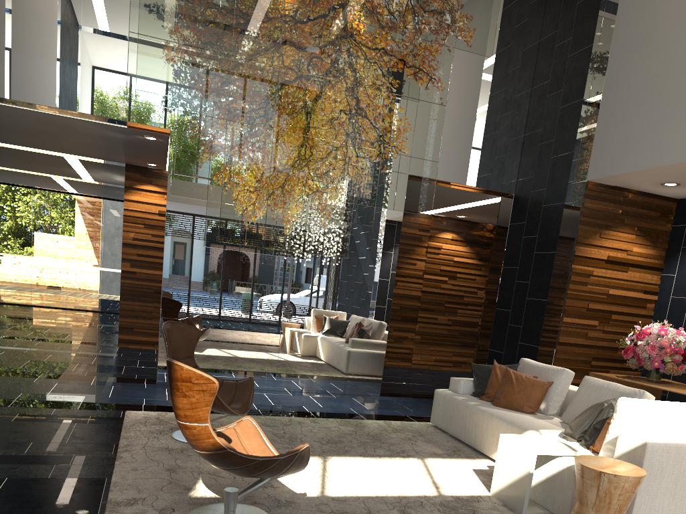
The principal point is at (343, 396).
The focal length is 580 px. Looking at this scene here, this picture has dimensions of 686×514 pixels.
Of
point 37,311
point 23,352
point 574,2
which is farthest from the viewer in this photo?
point 37,311

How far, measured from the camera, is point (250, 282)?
6805mm

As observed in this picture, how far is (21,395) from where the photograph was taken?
5.50m

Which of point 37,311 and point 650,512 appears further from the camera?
point 37,311

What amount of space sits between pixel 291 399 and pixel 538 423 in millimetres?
2967

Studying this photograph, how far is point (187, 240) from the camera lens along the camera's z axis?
649 centimetres

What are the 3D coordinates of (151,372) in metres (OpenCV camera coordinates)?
(-2.47, -0.30, 7.43)

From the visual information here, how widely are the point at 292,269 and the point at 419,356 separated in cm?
456

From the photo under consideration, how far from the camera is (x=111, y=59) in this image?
5908 mm

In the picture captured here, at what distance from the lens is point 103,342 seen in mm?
9585

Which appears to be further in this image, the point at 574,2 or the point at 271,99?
the point at 574,2

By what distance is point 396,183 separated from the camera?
6137 millimetres

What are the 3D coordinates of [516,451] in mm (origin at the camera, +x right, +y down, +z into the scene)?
(1187, 381, 3945)

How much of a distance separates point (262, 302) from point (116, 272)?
9.38 m

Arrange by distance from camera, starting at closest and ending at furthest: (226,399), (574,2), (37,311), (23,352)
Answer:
(226,399) < (574,2) < (23,352) < (37,311)

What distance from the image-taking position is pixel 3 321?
35.2 feet

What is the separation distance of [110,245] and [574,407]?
12965mm

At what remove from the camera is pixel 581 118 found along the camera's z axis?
6438 mm

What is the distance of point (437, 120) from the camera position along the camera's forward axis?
612 centimetres

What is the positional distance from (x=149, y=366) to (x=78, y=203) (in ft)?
27.9

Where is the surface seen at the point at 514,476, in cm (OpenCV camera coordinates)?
(118, 56, 395)

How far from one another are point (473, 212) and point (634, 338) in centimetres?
433

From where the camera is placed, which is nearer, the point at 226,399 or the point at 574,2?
the point at 226,399
